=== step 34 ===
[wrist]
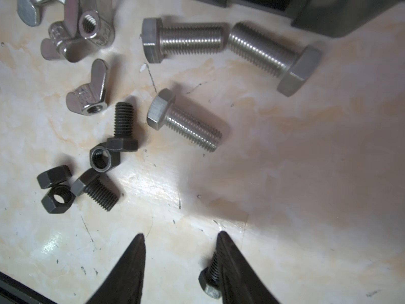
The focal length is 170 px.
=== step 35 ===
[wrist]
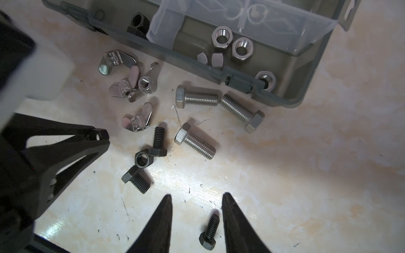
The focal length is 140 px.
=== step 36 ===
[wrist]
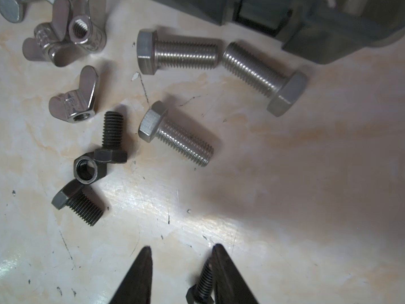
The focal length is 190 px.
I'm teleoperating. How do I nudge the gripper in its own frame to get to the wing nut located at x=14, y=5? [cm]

12.8 cm left, 11.5 cm up, 10.8 cm forward

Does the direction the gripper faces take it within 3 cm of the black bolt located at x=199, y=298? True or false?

false

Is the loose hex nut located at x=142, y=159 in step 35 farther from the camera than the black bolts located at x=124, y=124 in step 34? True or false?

true

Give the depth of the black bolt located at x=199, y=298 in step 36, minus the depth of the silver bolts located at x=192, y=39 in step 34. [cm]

2.9 cm

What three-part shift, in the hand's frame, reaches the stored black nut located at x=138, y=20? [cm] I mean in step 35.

8.1 cm left, 11.7 cm up, 16.1 cm forward

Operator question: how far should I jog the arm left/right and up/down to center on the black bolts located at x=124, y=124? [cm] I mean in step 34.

4.3 cm left, 4.7 cm up

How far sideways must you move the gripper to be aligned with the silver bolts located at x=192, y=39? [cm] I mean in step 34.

0.5 cm right

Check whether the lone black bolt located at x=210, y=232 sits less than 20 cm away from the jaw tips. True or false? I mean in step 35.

true

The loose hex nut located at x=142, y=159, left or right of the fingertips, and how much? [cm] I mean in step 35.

7.7 cm left

